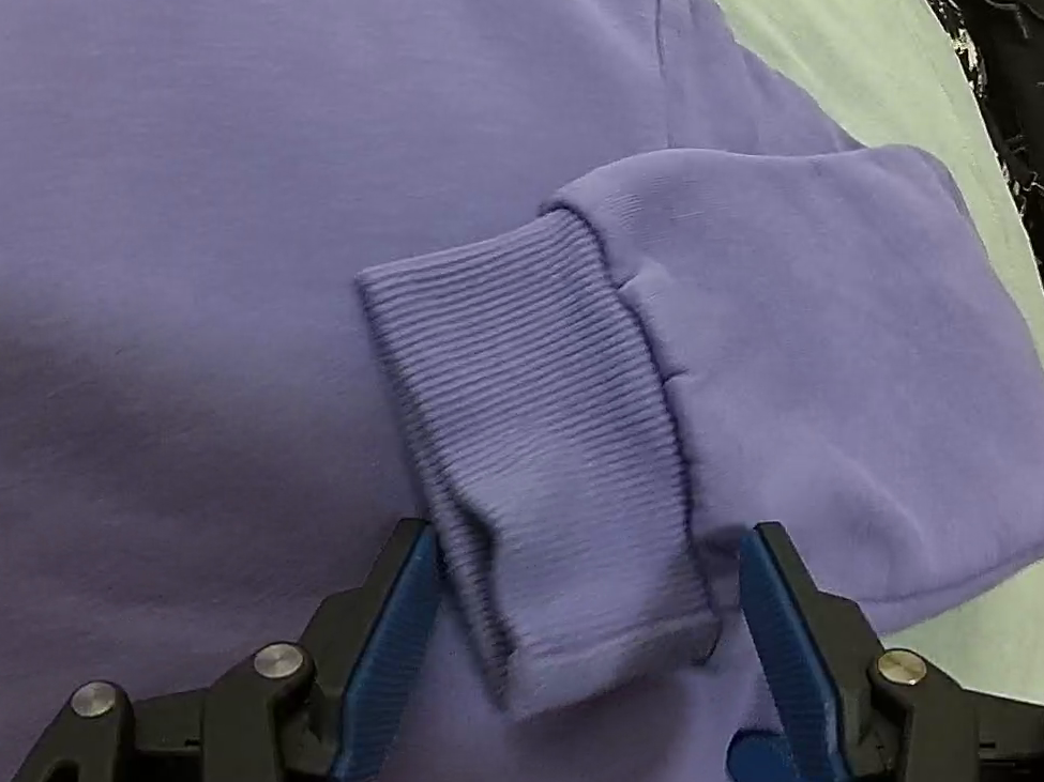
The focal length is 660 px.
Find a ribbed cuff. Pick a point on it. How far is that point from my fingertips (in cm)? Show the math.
Where the fingertips would meet: at (581, 544), depth ~ 13.1 cm
Ribbed cuff: at (542, 417), depth ~ 12.5 cm
Forward = object depth - fingertip depth = 12.5 - 13.1 = -0.6 cm
Right of the fingertips ~ -0.7 cm
Down from the fingertips ~ -2.6 cm
Distance = sqrt(forward**2 + right**2 + down**2) = sqrt((-0.6)**2 + (-0.7)**2 + (-2.6)**2) = 2.8 cm
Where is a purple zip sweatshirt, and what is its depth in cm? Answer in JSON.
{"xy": [104, 127], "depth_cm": 8.4}
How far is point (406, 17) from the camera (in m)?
0.13
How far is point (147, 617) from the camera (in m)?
0.08
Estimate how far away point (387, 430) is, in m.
0.11
